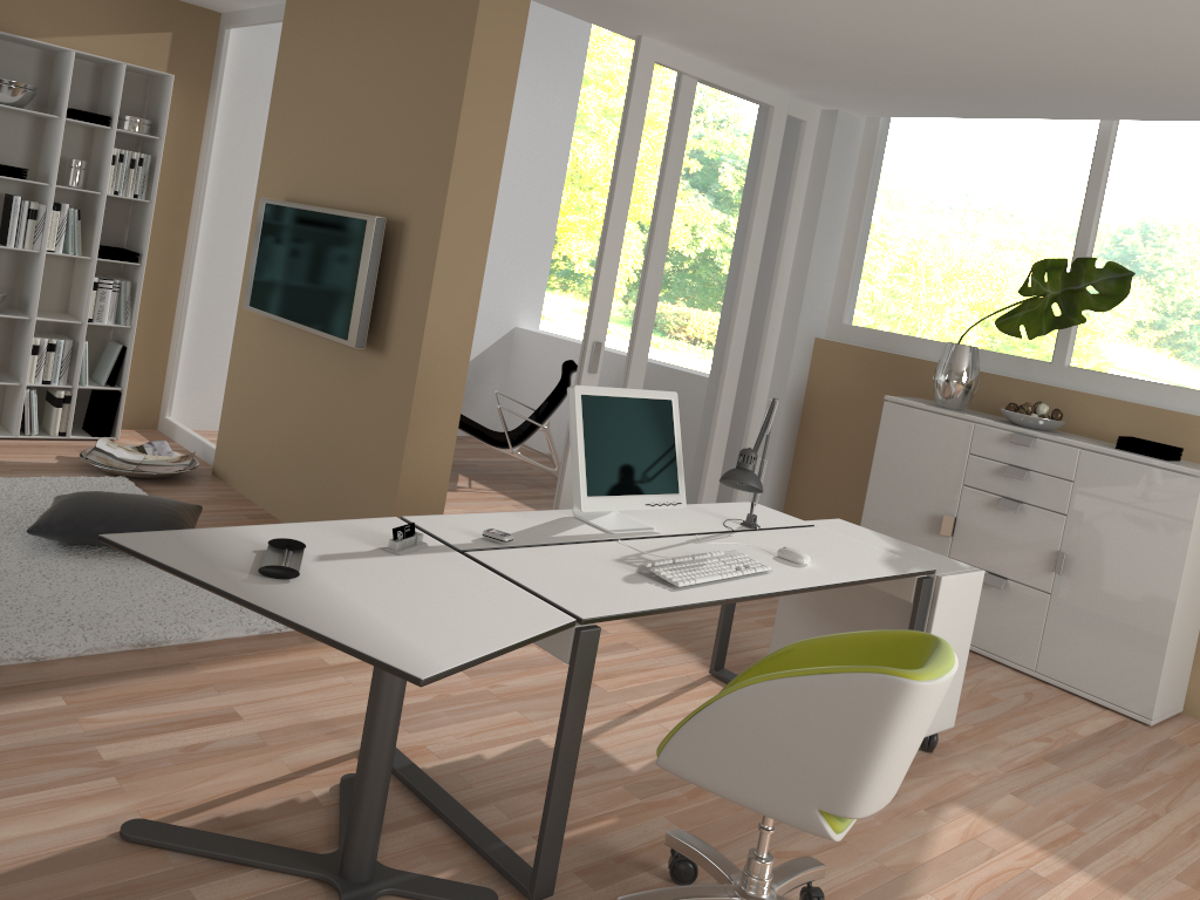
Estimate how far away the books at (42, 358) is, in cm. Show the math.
Edges: (43, 337), (43, 383)
True size ~ 25.8 cm
Size in the image = 383 - 337 = 46 px
Focal length ~ 1030 px
Distance from the camera = focal length * true size / size in the image = 1030 * 25.8 / 46 = 577.7 cm
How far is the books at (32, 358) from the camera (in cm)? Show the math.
Edges: (37, 337), (31, 385)
True size ~ 26.9 cm
Size in the image = sqrt((37 - 31)**2 + (385 - 337)**2) = 48 px
Distance from the camera = focal length * true size / size in the image = 1030 * 26.9 / 48 = 577.2 cm
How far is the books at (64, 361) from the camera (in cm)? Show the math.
Edges: (67, 338), (60, 385)
True size ~ 27.2 cm
Size in the image = sqrt((67 - 60)**2 + (385 - 338)**2) = 48 px
Distance from the camera = focal length * true size / size in the image = 1030 * 27.2 / 48 = 583.7 cm
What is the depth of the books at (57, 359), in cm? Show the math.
Edges: (60, 338), (54, 385)
True size ~ 26.6 cm
Size in the image = sqrt((60 - 54)**2 + (385 - 338)**2) = 47 px
Distance from the camera = focal length * true size / size in the image = 1030 * 26.6 / 47 = 582.9 cm
